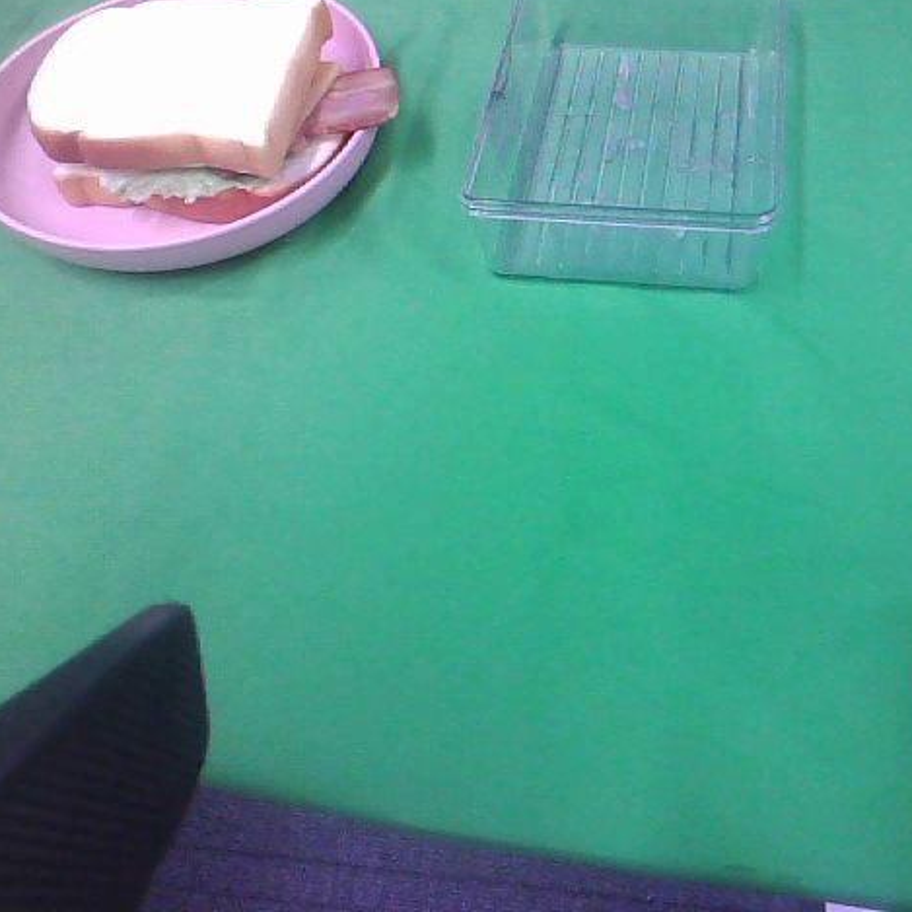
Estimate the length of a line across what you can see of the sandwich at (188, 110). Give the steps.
Actual size ≈ 16.5 cm
Endpoints: (30, 116), (397, 103)
Apparent size = √((397 − 30)² + (116 − 103)²) = 367 px
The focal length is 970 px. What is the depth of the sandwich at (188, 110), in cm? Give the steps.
Distance = focal length × actual size ÷ apparent size = 970 × 16.5 ÷ 367 = 43.6 cm
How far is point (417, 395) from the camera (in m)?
0.396
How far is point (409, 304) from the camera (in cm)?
42.4
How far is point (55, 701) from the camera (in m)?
0.091
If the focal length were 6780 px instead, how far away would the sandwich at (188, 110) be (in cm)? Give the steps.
Distance = focal length × actual size ÷ apparent size = 6780 × 16.5 ÷ 367 = 304.8 cm
